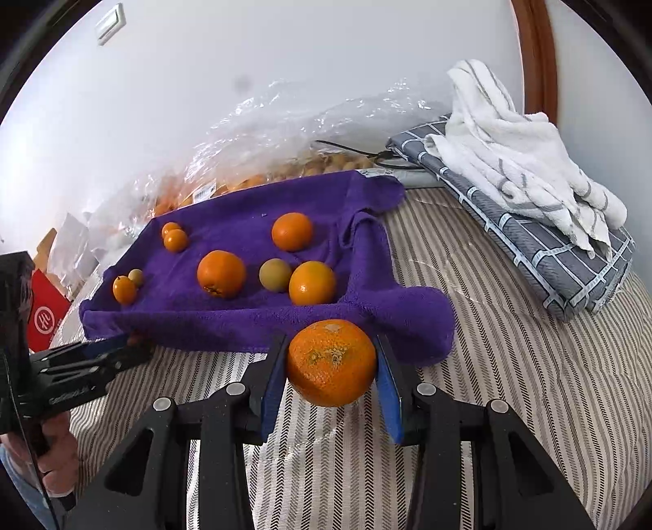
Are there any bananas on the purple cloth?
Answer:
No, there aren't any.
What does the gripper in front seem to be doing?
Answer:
Picking up an orange
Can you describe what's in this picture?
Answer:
A black gripper holds an orange over a striped cloth surface, with more round fruit on a purple towel, clear plastic bags behind it, and folded cloths to the right.
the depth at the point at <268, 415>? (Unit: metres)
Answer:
~0.071 meters
